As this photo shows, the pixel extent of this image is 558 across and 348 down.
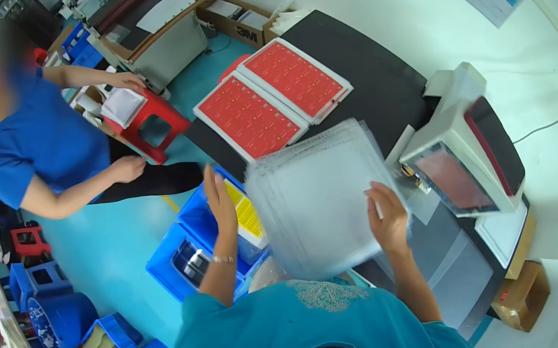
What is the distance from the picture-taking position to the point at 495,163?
0.252 metres

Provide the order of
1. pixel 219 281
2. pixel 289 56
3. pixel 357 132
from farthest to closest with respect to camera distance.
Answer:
pixel 289 56, pixel 357 132, pixel 219 281

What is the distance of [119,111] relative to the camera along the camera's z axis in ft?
3.147

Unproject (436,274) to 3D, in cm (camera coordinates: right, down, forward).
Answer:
(51.4, 31.9, 56.8)

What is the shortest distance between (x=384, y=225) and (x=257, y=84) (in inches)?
20.10

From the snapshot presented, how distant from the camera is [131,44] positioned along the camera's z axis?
2.710ft

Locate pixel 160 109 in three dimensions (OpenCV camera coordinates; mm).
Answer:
(-657, -365, 1134)

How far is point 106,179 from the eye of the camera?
1.853ft

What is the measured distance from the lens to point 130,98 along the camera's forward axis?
3.179 ft

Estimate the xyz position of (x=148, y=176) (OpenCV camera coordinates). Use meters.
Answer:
(-0.634, 0.003, 1.004)

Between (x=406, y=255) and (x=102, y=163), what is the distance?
0.905 m

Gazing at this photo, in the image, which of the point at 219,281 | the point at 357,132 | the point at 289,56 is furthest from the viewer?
the point at 289,56

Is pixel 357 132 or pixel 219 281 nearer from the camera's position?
pixel 219 281

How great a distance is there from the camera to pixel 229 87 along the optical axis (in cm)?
65.4

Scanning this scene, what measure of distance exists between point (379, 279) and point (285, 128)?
19.51 inches

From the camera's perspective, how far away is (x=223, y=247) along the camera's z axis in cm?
46.0

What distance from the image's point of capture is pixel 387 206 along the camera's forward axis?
0.399 metres

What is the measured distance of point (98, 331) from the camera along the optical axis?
91.4 cm

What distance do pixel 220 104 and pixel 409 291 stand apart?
2.202ft

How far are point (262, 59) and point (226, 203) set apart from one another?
469 mm

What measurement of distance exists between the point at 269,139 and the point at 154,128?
135.1 cm
